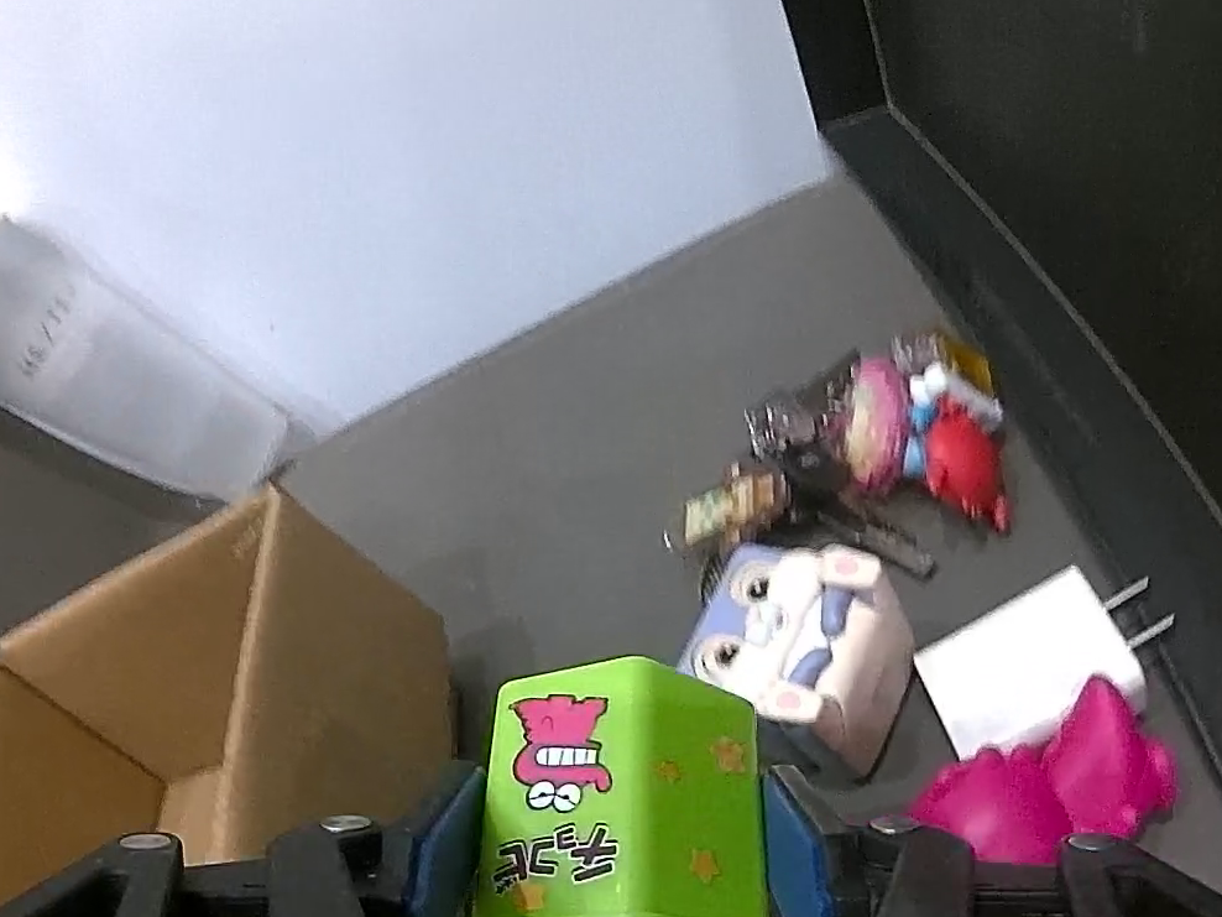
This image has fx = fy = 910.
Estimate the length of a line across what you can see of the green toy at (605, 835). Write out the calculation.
Real size ≈ 4.0 cm
Endpoints: (480, 851), (762, 817)
Size in the image = √((762 − 480)² + (851 − 817)²) = 284 px
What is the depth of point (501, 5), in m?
0.31
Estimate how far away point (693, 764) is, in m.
0.13
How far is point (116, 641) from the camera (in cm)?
27.9
